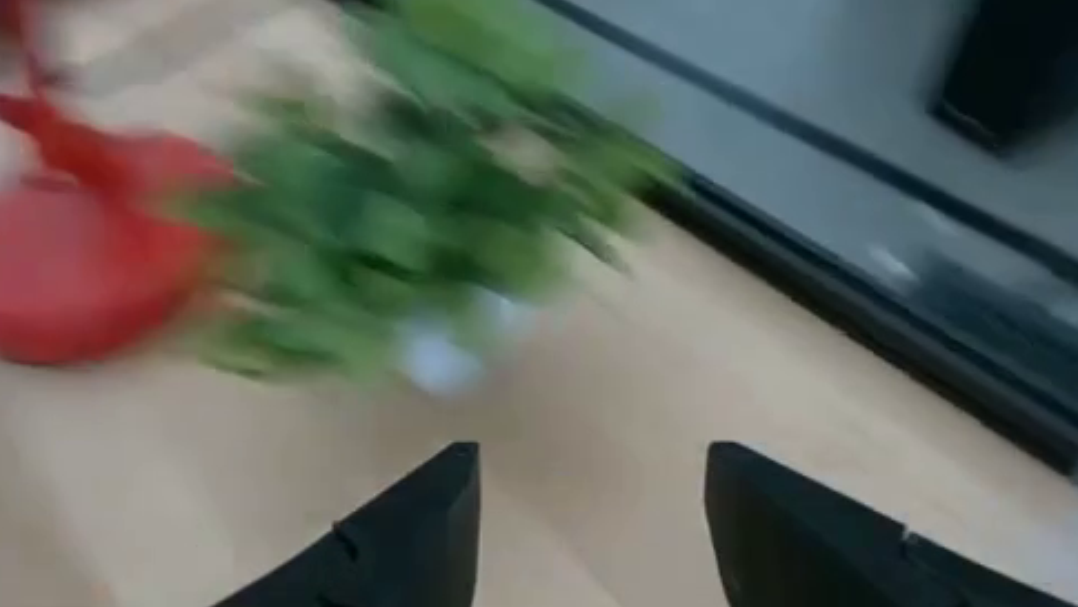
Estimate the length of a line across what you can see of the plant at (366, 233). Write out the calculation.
True size: about 14.3 cm
Edge pixels: (215, 362), (570, 62)
Size in the image = sqrt((570 - 215)^2 + (362 - 62)^2) = 465 px
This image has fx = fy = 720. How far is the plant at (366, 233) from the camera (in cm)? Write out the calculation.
Distance = focal length * true size / size in the image = 720 * 14.3 / 465 = 22.1 cm
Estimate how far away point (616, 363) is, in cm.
31.8
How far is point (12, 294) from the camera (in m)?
0.328
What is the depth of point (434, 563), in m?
0.076
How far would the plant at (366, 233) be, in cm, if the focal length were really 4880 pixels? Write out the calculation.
Distance = focal length * true size / size in the image = 4880 * 14.3 / 465 = 150.1 cm
